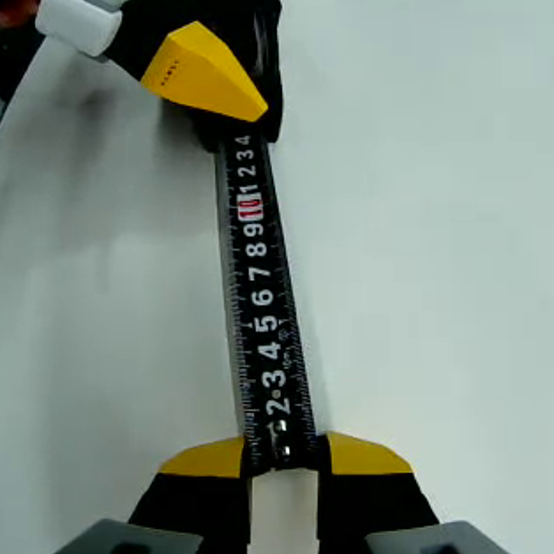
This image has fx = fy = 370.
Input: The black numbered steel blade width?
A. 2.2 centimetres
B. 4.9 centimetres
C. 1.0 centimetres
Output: A
